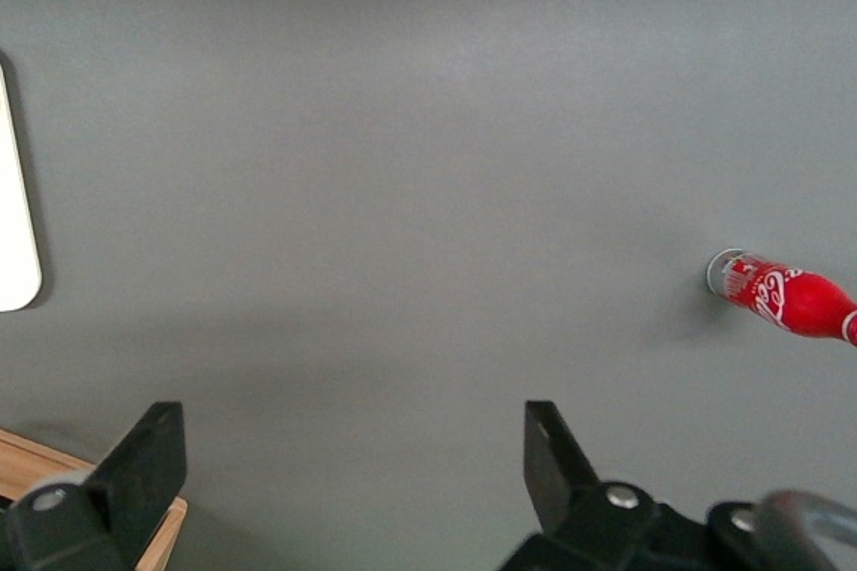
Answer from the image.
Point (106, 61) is 0 mm above the table.
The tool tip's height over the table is 416 mm.
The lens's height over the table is 564 mm.
